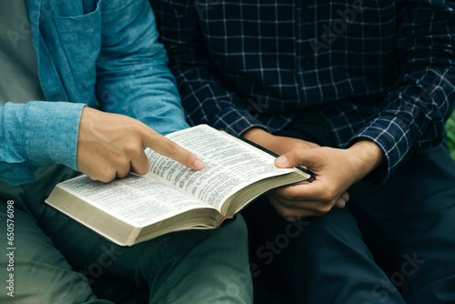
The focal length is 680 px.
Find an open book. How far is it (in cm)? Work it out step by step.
Pixel: (175, 188)
Edges: (53, 207), (309, 172)
Span in the image = √((309 − 53)² + (207 − 172)²) = 258 px
Actual span ≈ 33.1 cm
Depth = focal length × actual span / span in the image = 680 × 33.1 / 258 = 87.2 cm
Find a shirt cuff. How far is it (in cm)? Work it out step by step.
Pixel: (52, 133)
Edges: (50, 165), (54, 102)
Span in the image = √((54 − 50)² + (165 − 102)²) = 63 px
Actual span ≈ 8.3 cm
Depth = focal length × actual span / span in the image = 680 × 8.3 / 63 = 89.6 cm
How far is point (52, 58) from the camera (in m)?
1.047
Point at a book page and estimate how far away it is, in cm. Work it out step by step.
Pixel: (132, 197)
Edges: (59, 185), (205, 205)
Span in the image = √((205 − 59)² + (205 − 185)²) = 147 px
Actual span ≈ 18.2 cm
Depth = focal length × actual span / span in the image = 680 × 18.2 / 147 = 84.2 cm
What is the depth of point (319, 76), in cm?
116.7
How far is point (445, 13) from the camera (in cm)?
109.2
